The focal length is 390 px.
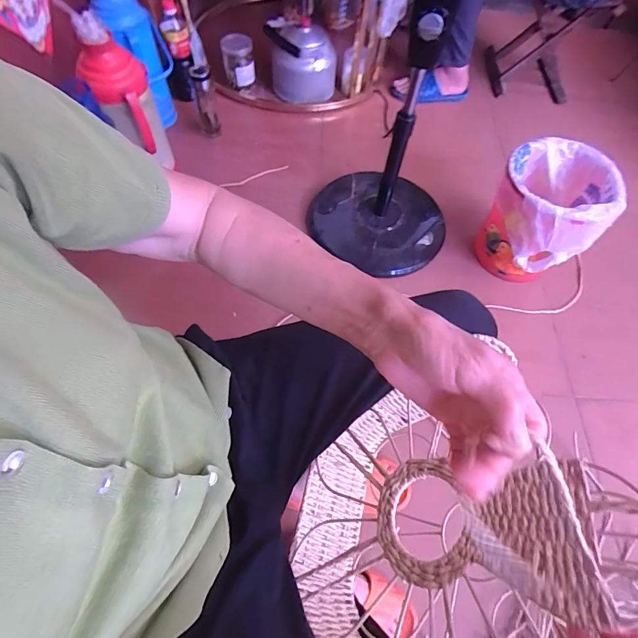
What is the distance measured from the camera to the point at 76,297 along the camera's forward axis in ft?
0.80

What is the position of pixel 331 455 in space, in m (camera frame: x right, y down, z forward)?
(0.017, 0.183, 0.524)

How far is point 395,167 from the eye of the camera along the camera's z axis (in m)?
0.90

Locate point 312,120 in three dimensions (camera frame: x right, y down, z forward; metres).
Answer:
(-0.022, -0.639, 1.261)

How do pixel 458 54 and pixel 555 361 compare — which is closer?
pixel 555 361

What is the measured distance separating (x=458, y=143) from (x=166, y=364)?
4.625 ft

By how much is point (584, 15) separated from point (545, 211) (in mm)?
870

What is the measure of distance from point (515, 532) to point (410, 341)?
19.4 cm

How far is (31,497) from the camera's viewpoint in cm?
19.8

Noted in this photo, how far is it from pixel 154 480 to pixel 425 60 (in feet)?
2.53

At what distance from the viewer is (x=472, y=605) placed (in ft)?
2.24

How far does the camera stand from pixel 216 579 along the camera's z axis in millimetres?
351

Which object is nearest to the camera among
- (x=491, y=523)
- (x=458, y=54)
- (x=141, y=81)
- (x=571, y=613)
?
(x=571, y=613)

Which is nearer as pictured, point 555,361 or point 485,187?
point 555,361

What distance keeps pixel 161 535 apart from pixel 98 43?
0.95m

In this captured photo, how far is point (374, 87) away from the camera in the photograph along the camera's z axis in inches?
51.73

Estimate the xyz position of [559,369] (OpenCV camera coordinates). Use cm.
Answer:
(55.3, 11.7, 90.0)

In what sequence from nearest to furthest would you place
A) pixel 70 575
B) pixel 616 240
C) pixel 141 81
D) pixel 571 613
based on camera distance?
pixel 70 575
pixel 571 613
pixel 141 81
pixel 616 240

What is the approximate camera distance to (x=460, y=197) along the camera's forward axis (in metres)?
1.19

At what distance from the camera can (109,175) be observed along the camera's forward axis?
0.25 m

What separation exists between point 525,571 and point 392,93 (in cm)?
142.5

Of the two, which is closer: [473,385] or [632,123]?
[473,385]

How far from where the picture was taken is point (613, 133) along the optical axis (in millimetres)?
1272
